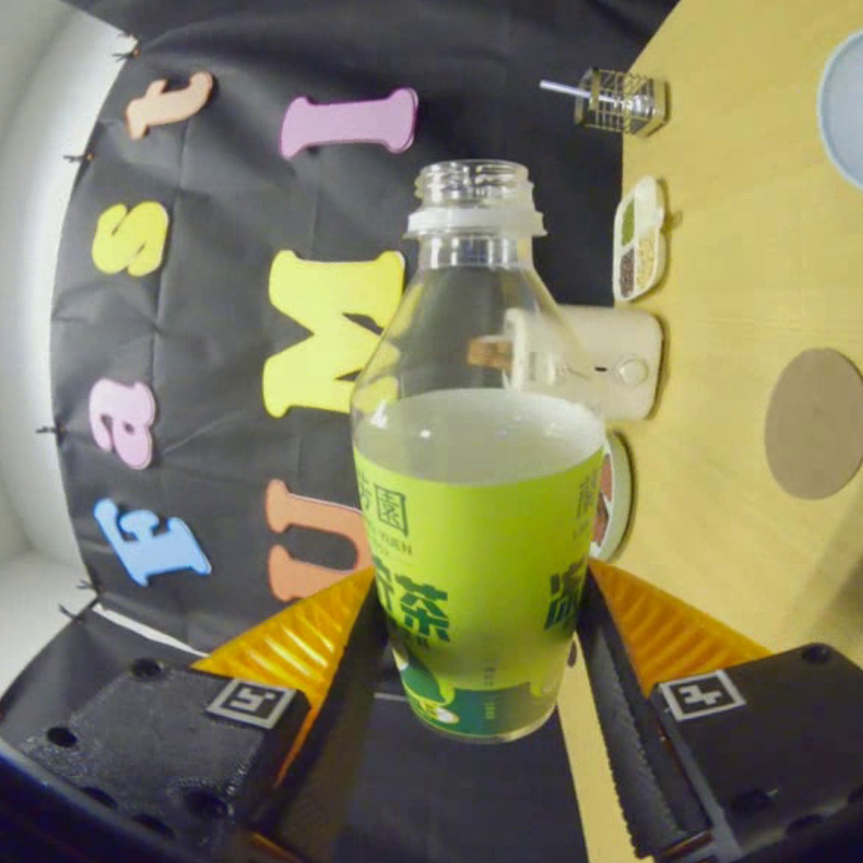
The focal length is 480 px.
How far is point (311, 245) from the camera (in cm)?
82.8
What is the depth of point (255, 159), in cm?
80.2
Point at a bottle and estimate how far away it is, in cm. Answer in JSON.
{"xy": [480, 439], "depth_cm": 9.8}
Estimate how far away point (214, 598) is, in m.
0.92
